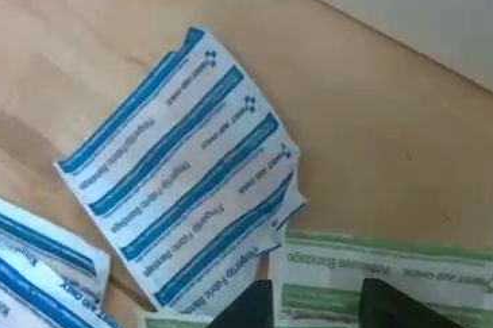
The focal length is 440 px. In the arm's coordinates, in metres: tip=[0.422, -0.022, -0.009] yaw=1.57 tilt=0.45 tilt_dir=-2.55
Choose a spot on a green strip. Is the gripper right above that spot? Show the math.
Green strip: at (330, 300)
Going straight down, the gripper lands at: (329, 302)
Error right in the picture ≈ 0.000 m
Error up in the picture ≈ 0.001 m
Picture right, in the arm's axes = (cos(yaw), sin(yaw)) = (cos(1.57), sin(1.57)) = (0.001, 1.000)
Picture up, in the arm's axes = (-sin(yaw), cos(yaw)) = (-1.000, 0.001)
Move = error right * picture right + error up * picture up = 0.000 * (0.001, 1.000) + 0.001 * (-1.000, 0.001) = (-0.001, 0.000) m
New position = tip + move = (0.422, -0.022) + (-0.001, 0.000) = (0.421, -0.022) m
Length of the move = sqrt((-0.001)^2 + 0.000^2) = 0.001 m
Lined up (within 0.02 m)? 0.001 < 0.02, so yes
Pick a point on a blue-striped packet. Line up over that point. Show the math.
Blue-striped packet: at (178, 177)
Going straight down, the gripper lands at: (329, 302)
Error right in the picture ≈ -0.041 m
Error up in the picture ≈ 0.033 m
Picture right, in the arm's axes = (cos(yaw), sin(yaw)) = (cos(1.57), sin(1.57)) = (0.001, 1.000)
Picture up, in the arm's axes = (-sin(yaw), cos(yaw)) = (-1.000, 0.001)
Move = error right * picture right + error up * picture up = -0.041 * (0.001, 1.000) + 0.033 * (-1.000, 0.001) = (-0.033, -0.041) m
New position = tip + move = (0.422, -0.022) + (-0.033, -0.041) = (0.389, -0.063) m
Length of the move = sqrt((-0.033)^2 + (-0.041)^2) = 0.053 m
Lined up already (within 0.02 m)? 0.053 >= 0.02, so no
